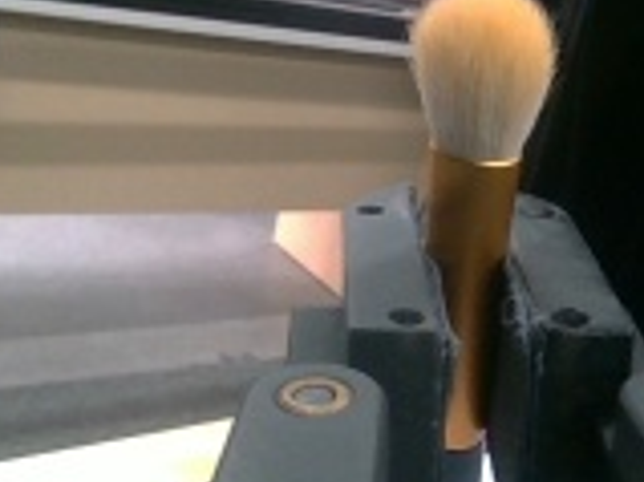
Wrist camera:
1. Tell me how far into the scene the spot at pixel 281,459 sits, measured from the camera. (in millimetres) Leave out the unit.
66
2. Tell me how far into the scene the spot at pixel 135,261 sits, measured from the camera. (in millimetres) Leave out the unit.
2234
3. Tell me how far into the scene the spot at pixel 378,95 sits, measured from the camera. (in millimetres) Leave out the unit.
1834
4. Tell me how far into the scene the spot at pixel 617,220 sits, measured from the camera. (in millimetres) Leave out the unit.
1476
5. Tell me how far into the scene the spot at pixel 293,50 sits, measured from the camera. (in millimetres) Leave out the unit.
1692
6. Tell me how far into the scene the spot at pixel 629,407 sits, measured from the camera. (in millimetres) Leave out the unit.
73
